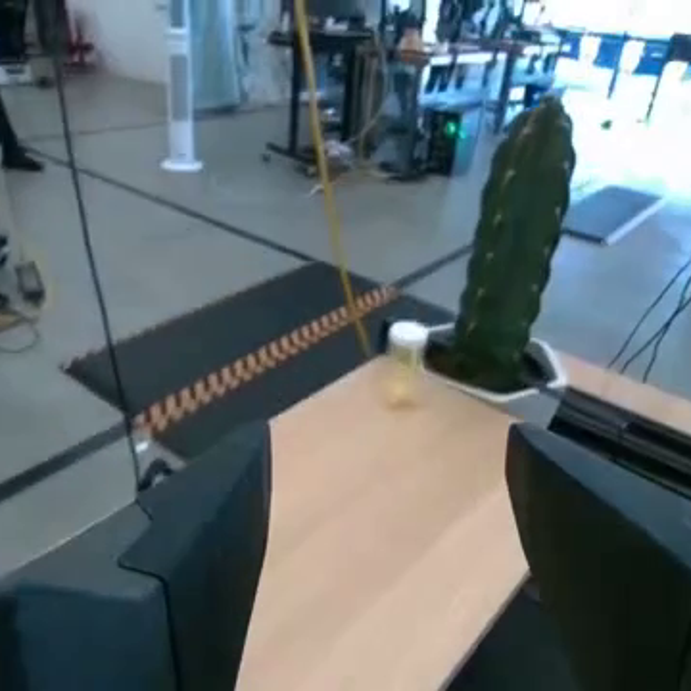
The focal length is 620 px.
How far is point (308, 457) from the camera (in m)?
0.41
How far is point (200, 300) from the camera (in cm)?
277.4
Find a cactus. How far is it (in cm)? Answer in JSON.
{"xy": [507, 238], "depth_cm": 49.1}
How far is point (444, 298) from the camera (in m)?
3.00
